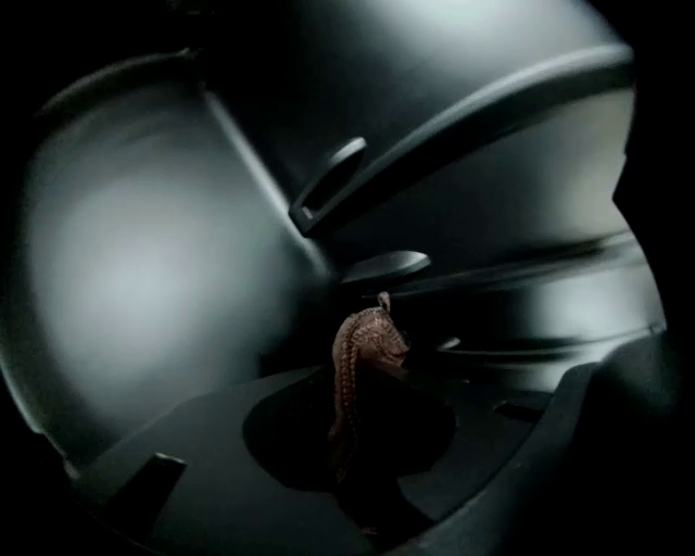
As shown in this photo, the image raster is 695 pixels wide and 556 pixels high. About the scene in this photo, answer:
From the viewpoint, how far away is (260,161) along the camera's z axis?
0.361ft

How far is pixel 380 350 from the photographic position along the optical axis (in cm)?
10.8

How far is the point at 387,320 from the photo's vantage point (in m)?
0.112

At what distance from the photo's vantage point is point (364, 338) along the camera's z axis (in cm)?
10.5

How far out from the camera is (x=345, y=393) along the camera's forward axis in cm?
9.4

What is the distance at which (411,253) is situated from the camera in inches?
3.75

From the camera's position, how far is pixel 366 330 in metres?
0.106

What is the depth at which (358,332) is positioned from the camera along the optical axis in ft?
0.344

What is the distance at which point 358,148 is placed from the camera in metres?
0.075
